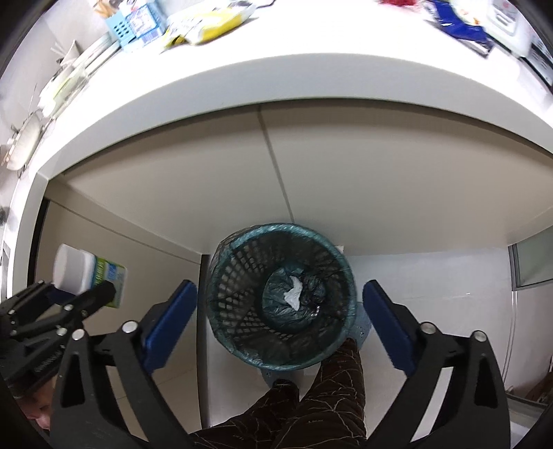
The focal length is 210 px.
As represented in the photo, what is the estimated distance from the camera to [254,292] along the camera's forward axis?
1.789ft

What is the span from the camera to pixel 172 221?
1.506ft

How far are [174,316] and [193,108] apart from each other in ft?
0.46

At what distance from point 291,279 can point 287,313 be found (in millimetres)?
103

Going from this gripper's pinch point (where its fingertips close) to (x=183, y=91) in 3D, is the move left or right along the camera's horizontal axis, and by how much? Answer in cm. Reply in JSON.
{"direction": "left", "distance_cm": 7.0}

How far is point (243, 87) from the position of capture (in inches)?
4.68

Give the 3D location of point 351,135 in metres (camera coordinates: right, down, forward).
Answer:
(0.066, -0.085, 0.182)

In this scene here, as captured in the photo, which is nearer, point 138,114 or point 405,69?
point 405,69

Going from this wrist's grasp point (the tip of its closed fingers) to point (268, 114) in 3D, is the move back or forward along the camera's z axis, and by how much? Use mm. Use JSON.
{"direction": "forward", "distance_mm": 38}

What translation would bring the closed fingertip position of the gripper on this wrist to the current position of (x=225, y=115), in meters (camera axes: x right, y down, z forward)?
(-0.052, -0.134, 0.039)

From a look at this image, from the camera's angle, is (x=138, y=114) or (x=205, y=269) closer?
(x=138, y=114)

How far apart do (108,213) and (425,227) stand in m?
0.74

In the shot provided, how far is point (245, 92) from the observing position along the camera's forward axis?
0.12 meters

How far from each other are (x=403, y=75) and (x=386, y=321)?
0.14 meters

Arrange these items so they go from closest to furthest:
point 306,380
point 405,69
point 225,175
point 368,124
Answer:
point 405,69, point 368,124, point 225,175, point 306,380

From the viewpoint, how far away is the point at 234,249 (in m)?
0.40

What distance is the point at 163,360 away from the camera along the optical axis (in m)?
0.06

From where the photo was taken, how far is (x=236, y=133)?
7.54 inches

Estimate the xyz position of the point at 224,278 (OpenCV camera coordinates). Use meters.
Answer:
(-0.116, 0.109, 0.412)

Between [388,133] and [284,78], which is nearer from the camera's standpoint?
[284,78]

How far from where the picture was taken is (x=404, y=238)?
48.6 centimetres

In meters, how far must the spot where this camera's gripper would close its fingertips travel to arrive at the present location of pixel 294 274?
0.48

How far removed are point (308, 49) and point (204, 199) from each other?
0.950ft

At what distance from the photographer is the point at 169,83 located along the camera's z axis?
0.355 feet

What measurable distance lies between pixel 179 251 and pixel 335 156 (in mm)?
663

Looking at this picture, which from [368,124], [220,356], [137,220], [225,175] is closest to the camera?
[368,124]

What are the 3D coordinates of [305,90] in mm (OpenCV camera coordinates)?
(15, -89, 120)
